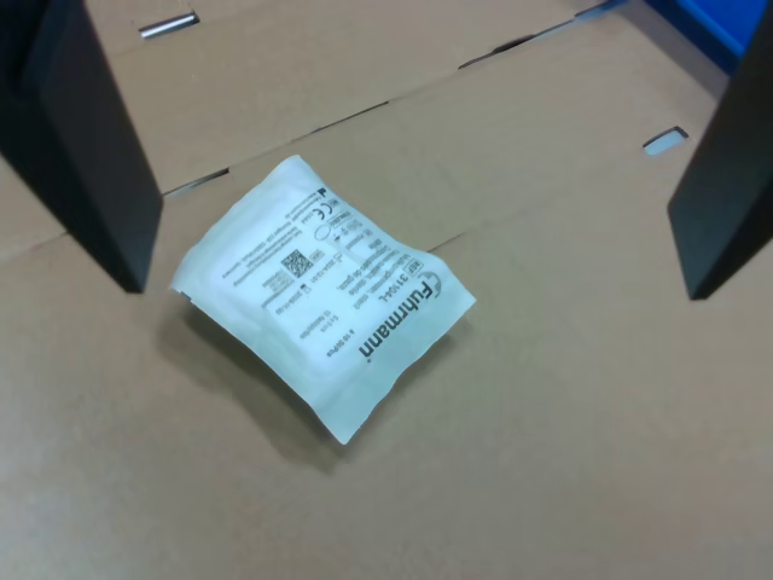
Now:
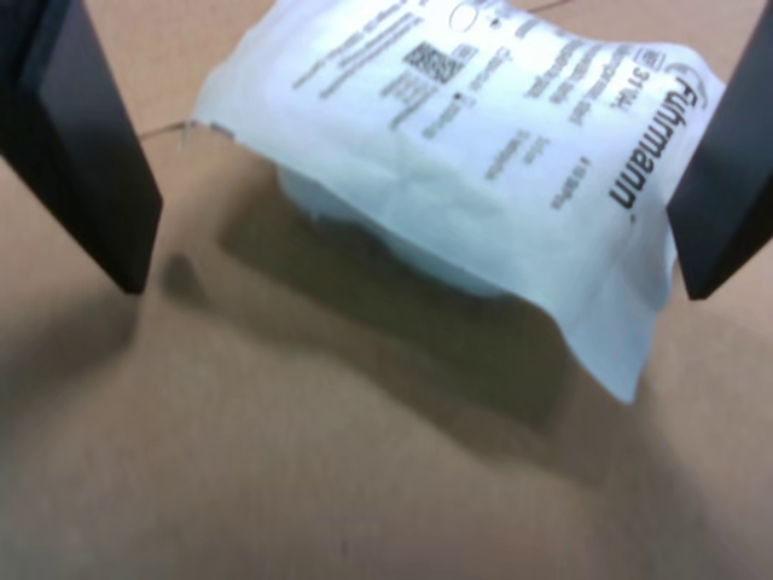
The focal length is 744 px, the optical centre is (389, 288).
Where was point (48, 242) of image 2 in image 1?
[50, 289]
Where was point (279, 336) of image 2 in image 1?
[167, 340]
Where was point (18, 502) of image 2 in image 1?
[52, 419]
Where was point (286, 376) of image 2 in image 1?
[170, 361]
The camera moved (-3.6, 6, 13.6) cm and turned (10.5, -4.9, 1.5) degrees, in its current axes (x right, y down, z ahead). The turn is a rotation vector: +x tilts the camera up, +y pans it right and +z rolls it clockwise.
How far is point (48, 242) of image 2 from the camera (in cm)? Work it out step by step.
Match in image 1: (50, 289)
Lens distortion: small
With the camera's turn undone = (50, 289) rotated by (-10.5, 4.9, -1.5) degrees = (121, 433)
Shift in y = 433 - 242 = 191 px
Pixels from centre = 433 - 288 = 145 px
Depth = (focal length · move down - pixels from centre · move ahead) / shift = (744 · 6 - 145 · 13.6) / 191 = (4464 - 1972) / 191 = 2492 / 191 = 13.0 cm
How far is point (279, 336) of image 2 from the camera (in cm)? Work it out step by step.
Match in image 1: (167, 340)
Lens distortion: small
With the camera's turn undone = (167, 340) rotated by (-10.5, 4.9, -1.5) degrees = (232, 483)
Shift in y = 483 - 336 = 147 px
Pixels from centre = 483 - 288 = 195 px
Depth = (focal length · move down - pixels from centre · move ahead) / shift = (744 · 6 - 195 · 13.6) / 147 = (4464 - 2652) / 147 = 1812 / 147 = 12.3 cm
